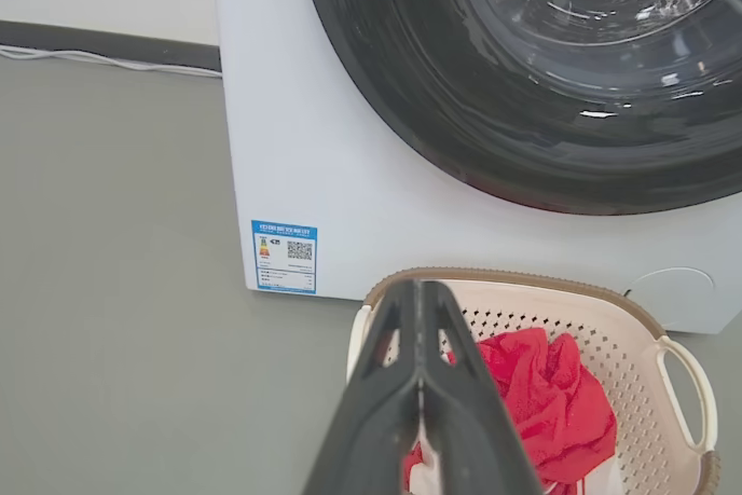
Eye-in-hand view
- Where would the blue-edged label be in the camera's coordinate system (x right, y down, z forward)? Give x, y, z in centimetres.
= -15.7, -1.5, 58.0
